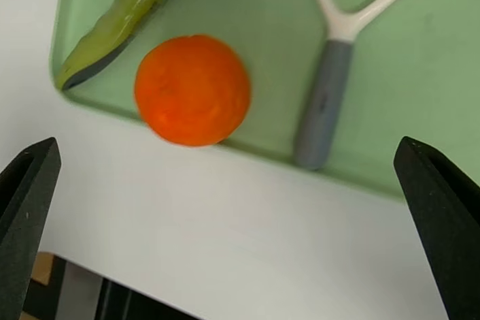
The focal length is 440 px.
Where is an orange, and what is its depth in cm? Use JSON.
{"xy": [192, 75], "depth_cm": 26.4}
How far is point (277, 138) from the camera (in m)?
0.320
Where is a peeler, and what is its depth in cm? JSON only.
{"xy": [345, 24], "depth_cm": 29.1}
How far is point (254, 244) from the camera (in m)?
0.334
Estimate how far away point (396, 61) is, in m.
0.287
